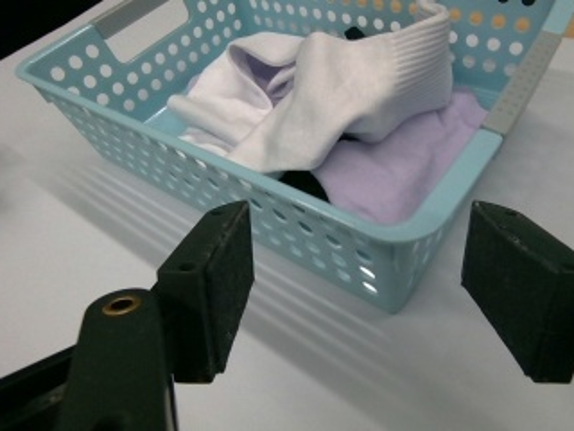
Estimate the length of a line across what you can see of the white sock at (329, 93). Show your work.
True size ≈ 12.5 cm
Opposite edges: (257, 124), (447, 44)
Size in the image = sqrt((447 - 257)^2 + (124 - 44)^2) = 206 px
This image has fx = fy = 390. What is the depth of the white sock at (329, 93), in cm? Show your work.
Depth = focal length * true size / size in the image = 390 * 12.5 / 206 = 23.7 cm
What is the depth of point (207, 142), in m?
0.286
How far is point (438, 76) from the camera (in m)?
0.233
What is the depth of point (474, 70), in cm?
28.3
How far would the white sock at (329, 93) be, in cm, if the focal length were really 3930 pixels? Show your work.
Depth = focal length * true size / size in the image = 3930 * 12.5 / 206 = 238.5 cm
